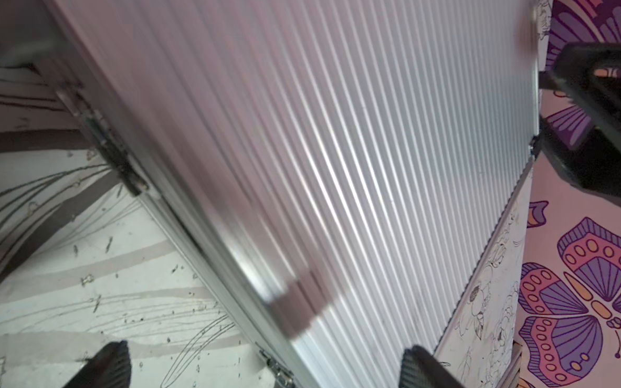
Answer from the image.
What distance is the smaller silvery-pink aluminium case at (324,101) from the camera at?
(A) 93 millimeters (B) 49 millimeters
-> (A)
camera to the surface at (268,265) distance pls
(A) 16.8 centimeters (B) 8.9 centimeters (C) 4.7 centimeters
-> (B)
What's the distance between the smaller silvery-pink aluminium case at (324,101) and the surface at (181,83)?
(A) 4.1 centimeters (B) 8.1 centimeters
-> (A)
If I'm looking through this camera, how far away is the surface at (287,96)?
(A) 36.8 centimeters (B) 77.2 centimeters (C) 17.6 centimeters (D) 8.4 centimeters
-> (D)
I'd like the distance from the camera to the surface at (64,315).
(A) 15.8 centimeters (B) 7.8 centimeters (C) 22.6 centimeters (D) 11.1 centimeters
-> (D)
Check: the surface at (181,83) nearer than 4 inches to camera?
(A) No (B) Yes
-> (B)
